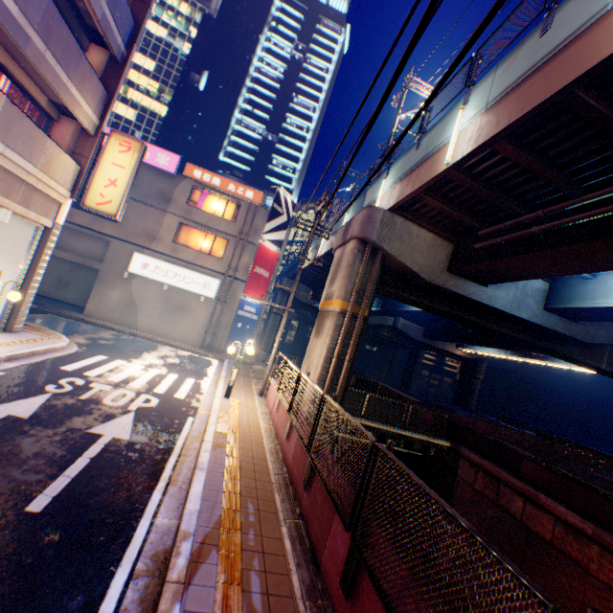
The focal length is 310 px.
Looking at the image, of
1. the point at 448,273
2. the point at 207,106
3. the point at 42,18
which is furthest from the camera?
the point at 207,106

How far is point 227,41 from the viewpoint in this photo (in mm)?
51094

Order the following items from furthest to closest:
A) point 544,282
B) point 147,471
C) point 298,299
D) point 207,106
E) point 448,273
1. point 207,106
2. point 298,299
3. point 544,282
4. point 448,273
5. point 147,471

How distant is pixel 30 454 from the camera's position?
544cm

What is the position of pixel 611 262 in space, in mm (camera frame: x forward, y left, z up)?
(8781, -8740, 1249)

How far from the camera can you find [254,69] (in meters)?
52.0

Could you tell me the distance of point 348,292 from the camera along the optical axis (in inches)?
512

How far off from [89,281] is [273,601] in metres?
28.1

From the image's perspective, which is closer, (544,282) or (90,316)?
(544,282)

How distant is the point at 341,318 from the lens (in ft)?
42.8

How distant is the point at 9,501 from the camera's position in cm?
432

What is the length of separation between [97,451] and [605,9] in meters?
12.7

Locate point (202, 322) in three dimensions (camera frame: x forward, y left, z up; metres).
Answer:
(22.73, 7.71, -1.17)

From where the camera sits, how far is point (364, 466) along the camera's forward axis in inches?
154

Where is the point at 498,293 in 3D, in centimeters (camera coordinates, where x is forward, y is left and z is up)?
(1404, -880, 59)

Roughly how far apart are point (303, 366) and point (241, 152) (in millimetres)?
47335

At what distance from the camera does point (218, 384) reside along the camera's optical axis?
13.6 m

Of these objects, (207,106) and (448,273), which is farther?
(207,106)

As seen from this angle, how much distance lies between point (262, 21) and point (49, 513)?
70.8 m

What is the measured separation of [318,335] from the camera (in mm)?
14234

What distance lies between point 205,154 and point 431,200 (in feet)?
160

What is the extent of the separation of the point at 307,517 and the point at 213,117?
193 feet

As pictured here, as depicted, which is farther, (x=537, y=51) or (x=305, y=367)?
(x=305, y=367)
